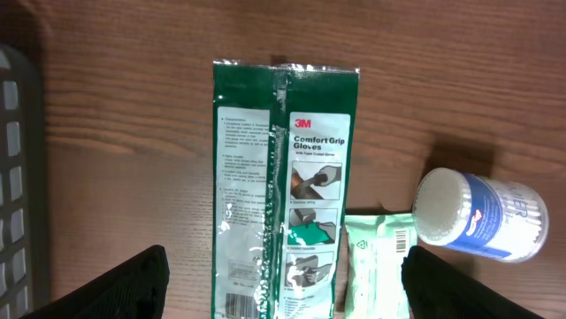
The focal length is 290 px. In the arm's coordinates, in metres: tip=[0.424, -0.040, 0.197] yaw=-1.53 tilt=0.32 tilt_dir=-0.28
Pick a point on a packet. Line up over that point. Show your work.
Packet: pixel (286, 105)
Going straight down, the gripper lands at: (264, 164)
Error right in the picture ~ 0.021 m
Error up in the picture ~ 0.057 m
Picture right, in the arm's axes = (cos(yaw), sin(yaw)) = (cos(-1.53), sin(-1.53)) = (0.041, -0.999)
Picture up, in the arm's axes = (-sin(yaw), cos(yaw)) = (0.999, 0.041)
Move = error right * picture right + error up * picture up = 0.021 * (0.041, -0.999) + 0.057 * (0.999, 0.041) = (0.058, -0.019) m
Target = tip + move = (0.424, -0.040) + (0.058, -0.019) = (0.482, -0.059) m
Length of the move = sqrt(0.058**2 + (-0.019)**2) = 0.061 m
Lined up before the move (within 0.02 m)? 0.061 >= 0.02, so no
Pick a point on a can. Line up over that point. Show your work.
Can: pixel (480, 213)
Going straight down, the gripper lands at: (264, 164)
Error right in the picture ~ 0.183 m
Error up in the picture ~ -0.034 m
Picture right, in the arm's axes = (cos(yaw), sin(yaw)) = (cos(-1.53), sin(-1.53)) = (0.041, -0.999)
Picture up, in the arm's axes = (-sin(yaw), cos(yaw)) = (0.999, 0.041)
Move = error right * picture right + error up * picture up = 0.183 * (0.041, -0.999) + (-0.034) * (0.999, 0.041) = (-0.026, -0.184) m
Target = tip + move = (0.424, -0.040) + (-0.026, -0.184) = (0.398, -0.224) m
Length of the move = sqrt((-0.026)**2 + (-0.184)**2) = 0.186 m
Lined up before the move (within 0.02 m)? 0.186 >= 0.02, so no
